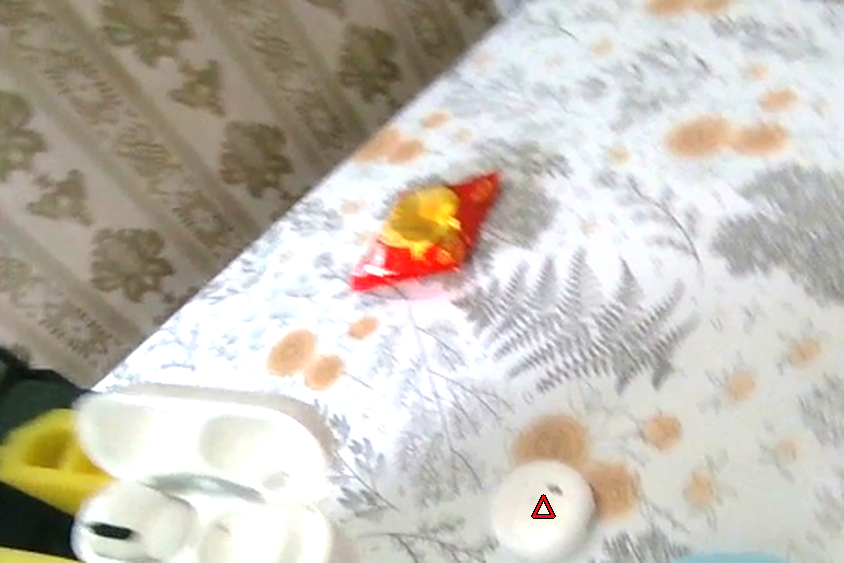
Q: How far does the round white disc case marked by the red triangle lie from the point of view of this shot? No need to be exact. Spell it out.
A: thirty-three centimetres
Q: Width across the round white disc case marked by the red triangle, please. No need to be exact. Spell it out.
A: five centimetres
